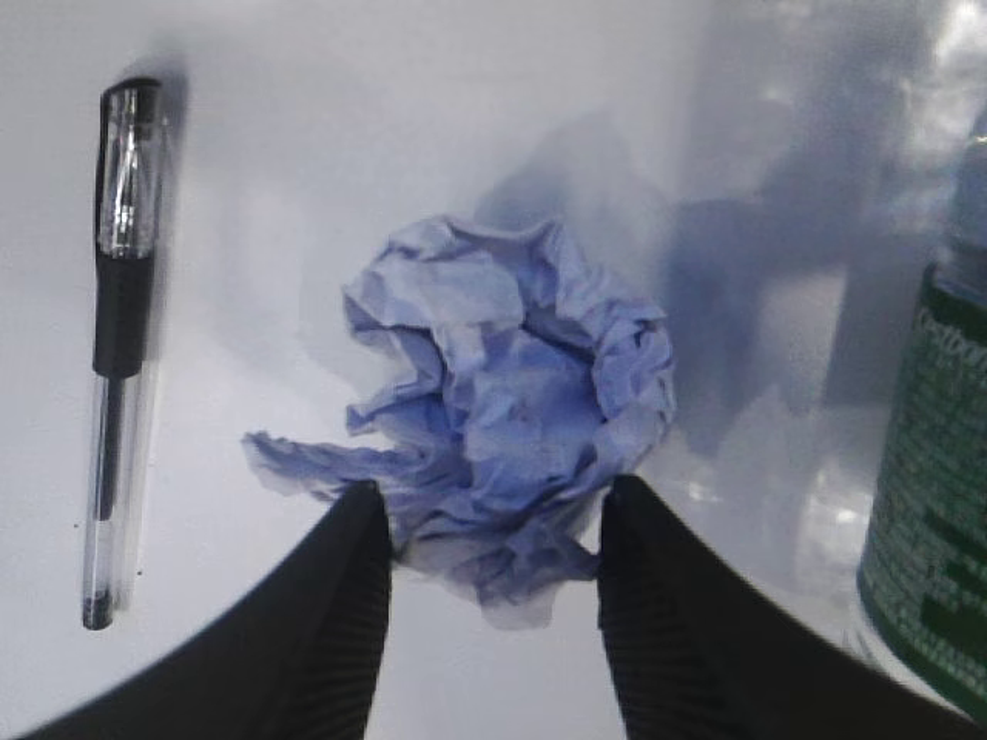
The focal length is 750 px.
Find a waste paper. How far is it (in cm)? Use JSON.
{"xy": [517, 417], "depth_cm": 11.8}
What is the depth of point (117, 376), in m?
0.18
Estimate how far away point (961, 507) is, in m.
0.10
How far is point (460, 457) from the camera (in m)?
0.12
